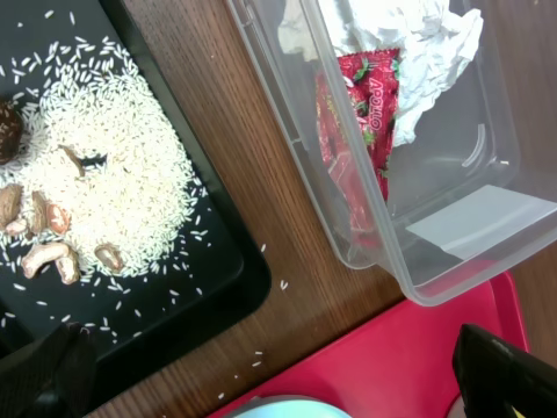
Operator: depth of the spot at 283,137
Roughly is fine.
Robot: Looks like 28 centimeters.
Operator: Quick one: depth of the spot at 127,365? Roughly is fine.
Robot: Maybe 26 centimeters.
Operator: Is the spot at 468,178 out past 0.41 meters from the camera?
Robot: no
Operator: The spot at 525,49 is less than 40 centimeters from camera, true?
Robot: yes
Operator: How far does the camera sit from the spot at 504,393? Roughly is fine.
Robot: About 8 centimeters from the camera.
